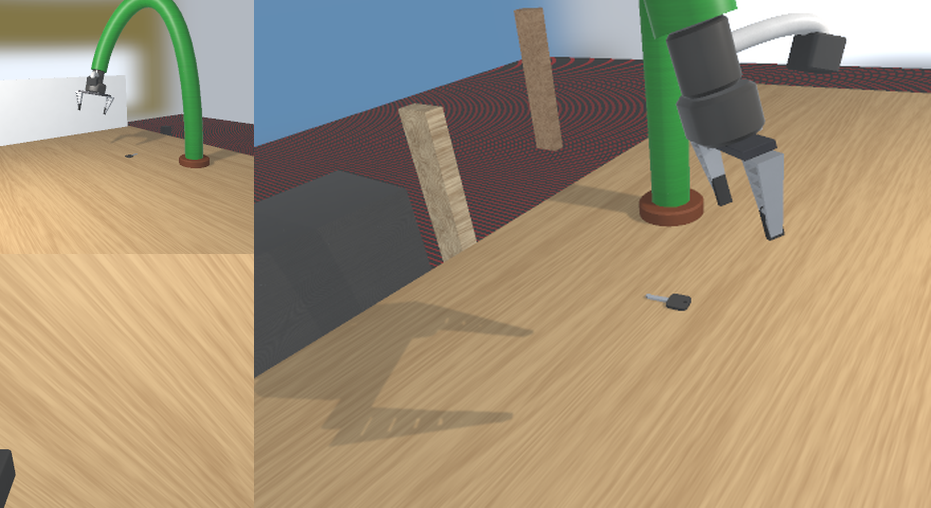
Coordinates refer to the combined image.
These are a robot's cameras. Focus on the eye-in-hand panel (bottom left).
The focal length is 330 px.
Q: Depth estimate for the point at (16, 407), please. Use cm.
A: ~24.7 cm
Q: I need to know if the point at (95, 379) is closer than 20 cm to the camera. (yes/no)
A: no
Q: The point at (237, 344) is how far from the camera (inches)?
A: ~10.7 in
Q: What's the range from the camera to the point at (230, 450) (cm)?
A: ~29.8 cm
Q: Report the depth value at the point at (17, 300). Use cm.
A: ~22.7 cm
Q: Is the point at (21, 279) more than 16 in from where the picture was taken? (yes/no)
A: no
